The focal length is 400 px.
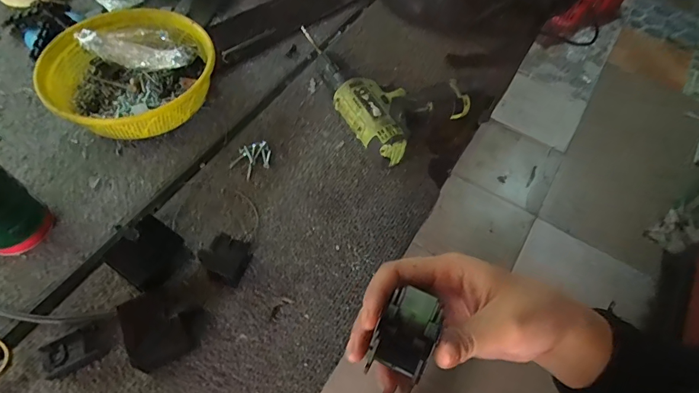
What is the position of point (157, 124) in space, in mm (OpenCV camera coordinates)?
(-218, -82, 458)

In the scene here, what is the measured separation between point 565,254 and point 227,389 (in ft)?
5.11

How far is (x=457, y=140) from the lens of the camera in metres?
0.54

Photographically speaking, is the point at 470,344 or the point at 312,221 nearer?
the point at 470,344

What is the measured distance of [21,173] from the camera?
1.504ft

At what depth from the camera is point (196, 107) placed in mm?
496

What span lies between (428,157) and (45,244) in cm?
44.0

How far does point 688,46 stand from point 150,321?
9.036 ft

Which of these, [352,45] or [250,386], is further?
[352,45]

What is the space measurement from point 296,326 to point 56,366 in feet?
0.69

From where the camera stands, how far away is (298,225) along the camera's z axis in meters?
0.46

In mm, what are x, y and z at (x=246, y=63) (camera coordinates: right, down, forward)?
(-150, -194, 584)

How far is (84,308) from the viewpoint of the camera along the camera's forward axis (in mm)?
387

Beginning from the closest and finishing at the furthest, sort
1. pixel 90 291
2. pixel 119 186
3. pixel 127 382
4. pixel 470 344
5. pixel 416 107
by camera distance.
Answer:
pixel 470 344
pixel 127 382
pixel 90 291
pixel 119 186
pixel 416 107

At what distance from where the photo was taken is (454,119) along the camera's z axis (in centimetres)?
53.8

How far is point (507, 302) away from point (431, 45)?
487 mm

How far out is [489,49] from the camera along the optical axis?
0.64 meters

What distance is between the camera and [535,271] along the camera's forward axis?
1595 mm

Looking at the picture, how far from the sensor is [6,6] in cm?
60.8

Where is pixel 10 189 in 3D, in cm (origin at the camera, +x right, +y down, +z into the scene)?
(-31.5, -0.6, 37.4)

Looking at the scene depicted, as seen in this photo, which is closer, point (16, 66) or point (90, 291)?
point (90, 291)

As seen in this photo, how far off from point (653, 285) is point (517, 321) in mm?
1622

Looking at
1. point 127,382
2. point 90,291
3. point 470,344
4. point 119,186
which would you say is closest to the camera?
point 470,344
